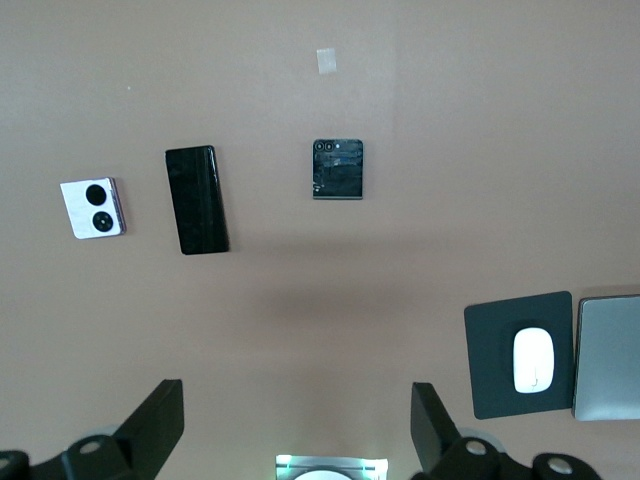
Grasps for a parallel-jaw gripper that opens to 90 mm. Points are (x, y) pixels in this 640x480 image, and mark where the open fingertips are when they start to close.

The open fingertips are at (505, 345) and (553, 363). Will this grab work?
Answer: Yes

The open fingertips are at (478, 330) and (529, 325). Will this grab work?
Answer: No

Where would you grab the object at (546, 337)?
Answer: [[504, 359], [554, 355]]

